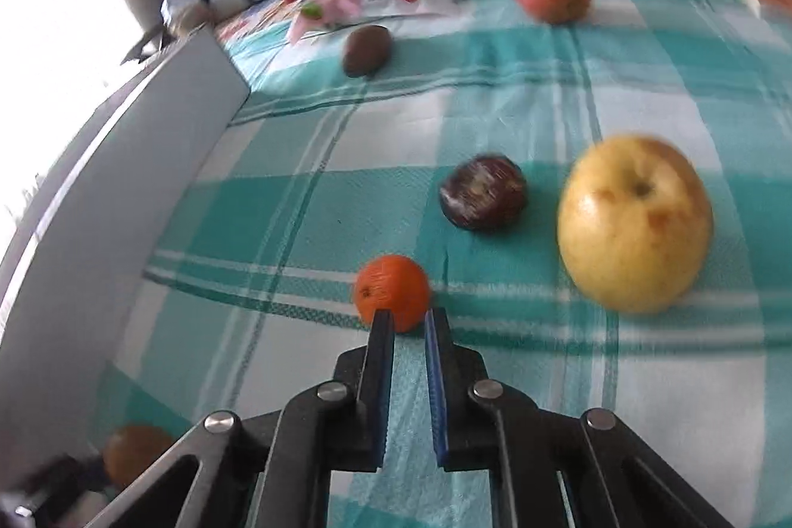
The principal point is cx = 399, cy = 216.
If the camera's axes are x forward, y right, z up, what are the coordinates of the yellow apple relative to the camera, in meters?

[0.102, 0.074, 0.001]

